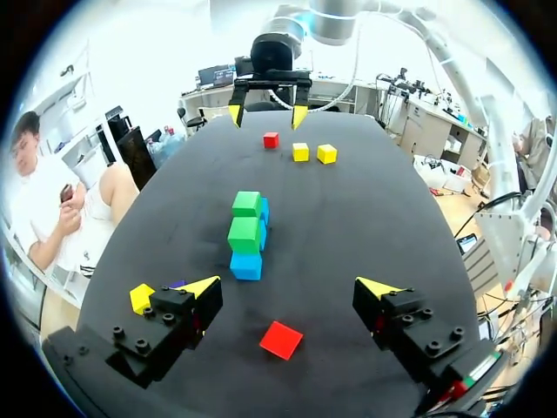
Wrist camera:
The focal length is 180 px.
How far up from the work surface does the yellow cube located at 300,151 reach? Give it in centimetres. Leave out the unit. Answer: 3.1
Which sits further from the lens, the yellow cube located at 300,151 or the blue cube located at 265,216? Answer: yellow cube
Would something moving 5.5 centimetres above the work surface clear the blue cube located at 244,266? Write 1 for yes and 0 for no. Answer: 1
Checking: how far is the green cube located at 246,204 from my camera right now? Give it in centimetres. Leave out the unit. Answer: 21.7
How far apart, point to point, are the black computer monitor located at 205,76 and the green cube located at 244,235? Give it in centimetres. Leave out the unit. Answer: 309.4
